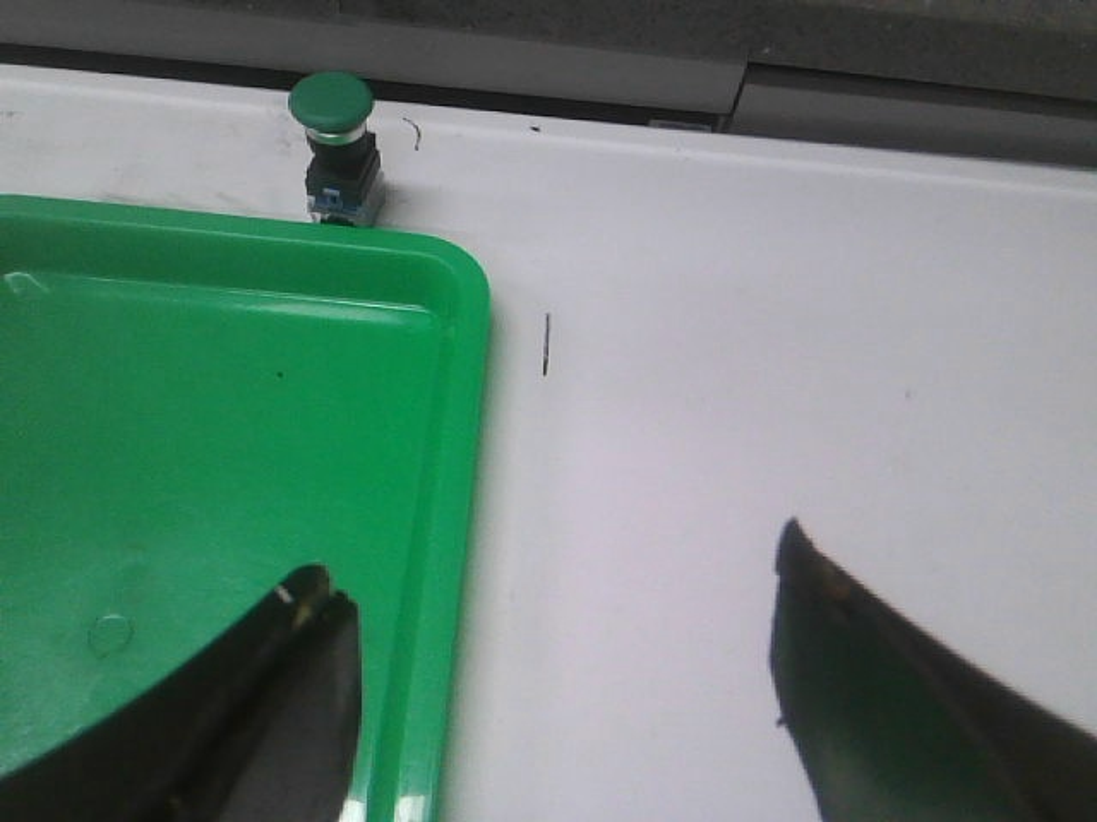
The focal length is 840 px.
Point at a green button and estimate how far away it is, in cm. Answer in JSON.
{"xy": [329, 101], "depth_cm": 38.5}
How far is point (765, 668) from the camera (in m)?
0.339
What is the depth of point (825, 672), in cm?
9.6
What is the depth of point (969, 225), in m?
0.488
